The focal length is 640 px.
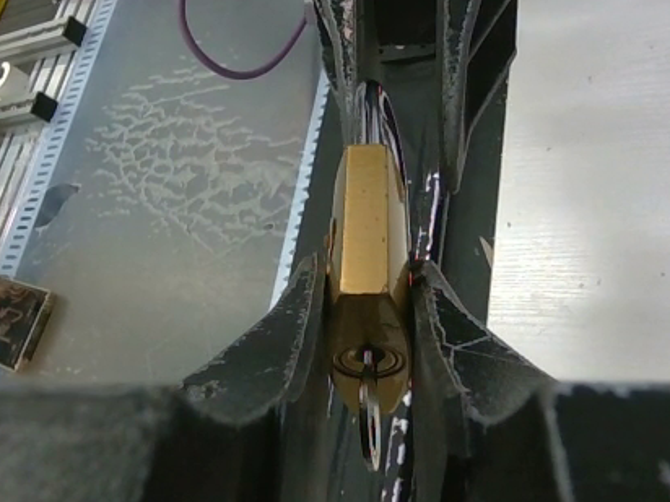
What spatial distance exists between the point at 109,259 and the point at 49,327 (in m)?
0.086

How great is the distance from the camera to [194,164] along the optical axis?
597 mm

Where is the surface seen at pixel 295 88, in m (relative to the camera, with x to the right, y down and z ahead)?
(-0.035, -0.146, 0.565)

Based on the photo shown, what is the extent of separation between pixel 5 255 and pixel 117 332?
0.718 feet

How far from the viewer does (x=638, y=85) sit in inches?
15.85

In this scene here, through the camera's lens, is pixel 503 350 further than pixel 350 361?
No

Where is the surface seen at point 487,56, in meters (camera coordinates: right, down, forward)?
(0.051, -0.066, 0.207)

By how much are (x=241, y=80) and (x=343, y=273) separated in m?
0.528

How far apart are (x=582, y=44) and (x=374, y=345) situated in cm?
39.3

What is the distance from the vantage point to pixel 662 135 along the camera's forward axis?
0.384 metres

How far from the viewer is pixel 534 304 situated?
15.53 inches

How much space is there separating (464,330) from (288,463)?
5.1 centimetres

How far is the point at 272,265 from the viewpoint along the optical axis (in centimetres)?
50.9

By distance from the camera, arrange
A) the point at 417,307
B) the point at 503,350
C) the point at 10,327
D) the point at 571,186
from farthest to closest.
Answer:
the point at 10,327, the point at 571,186, the point at 417,307, the point at 503,350

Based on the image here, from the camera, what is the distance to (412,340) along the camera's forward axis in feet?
0.391

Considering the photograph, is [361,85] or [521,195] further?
[521,195]

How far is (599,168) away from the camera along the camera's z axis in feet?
1.310

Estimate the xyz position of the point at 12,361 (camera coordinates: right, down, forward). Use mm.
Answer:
(-294, 100, 610)

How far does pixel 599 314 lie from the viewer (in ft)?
1.220

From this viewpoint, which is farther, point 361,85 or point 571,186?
point 571,186

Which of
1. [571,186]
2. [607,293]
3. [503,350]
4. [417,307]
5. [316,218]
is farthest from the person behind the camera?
[316,218]

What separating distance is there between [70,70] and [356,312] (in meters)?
0.767

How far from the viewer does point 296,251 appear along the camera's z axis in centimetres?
50.1
